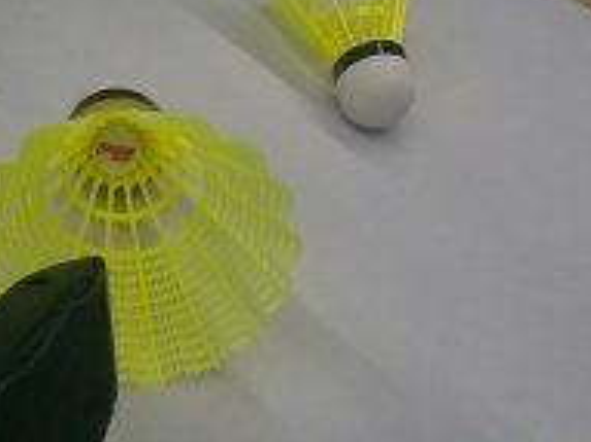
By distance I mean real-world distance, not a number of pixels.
How far from pixel [369, 149] is pixel [106, 156]? A rough figure will do. Spell it out.
Ninety-five millimetres.

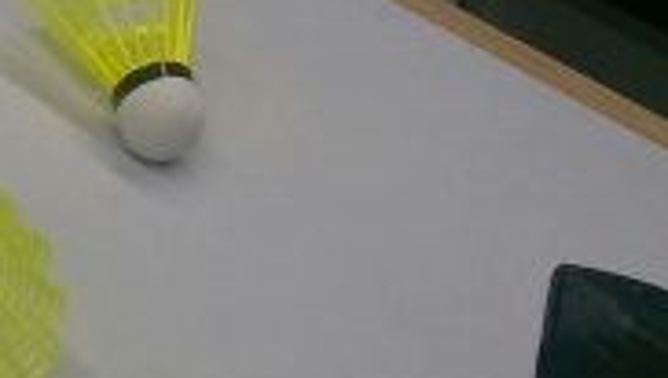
How far from pixel [310, 97] is pixel [585, 177]? A rough figure will do. Spell it out.
One hundred twenty-four millimetres.

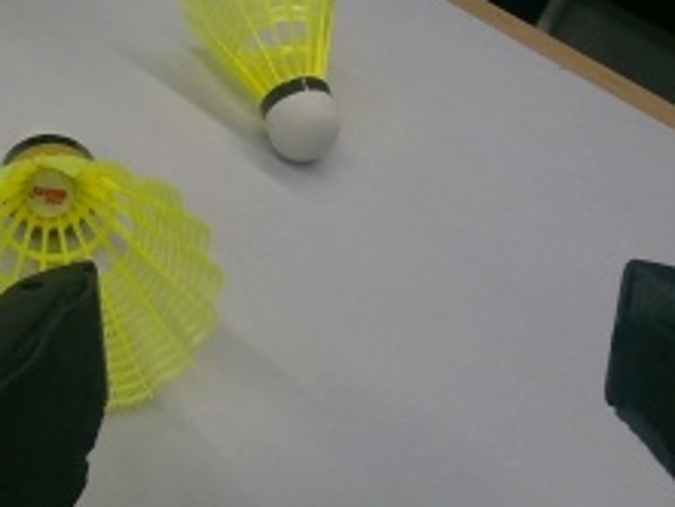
How far from pixel [291, 59] is pixel [166, 255]? A rough figure will do. Spell it out.
One hundred nine millimetres.

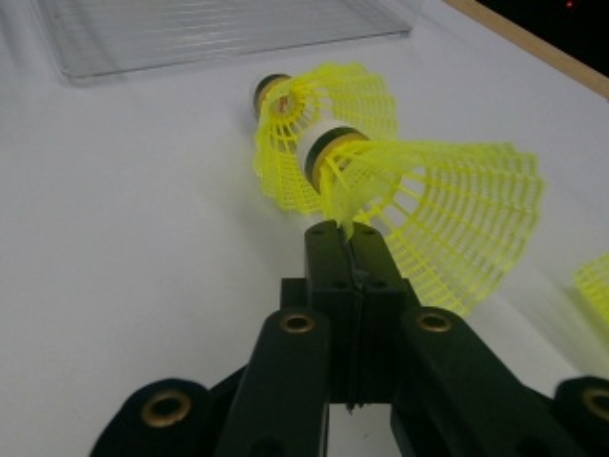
How far from pixel [558, 130] is pixel [6, 73]? A rough figure will do. Spell it out.
Three hundred thirty millimetres.

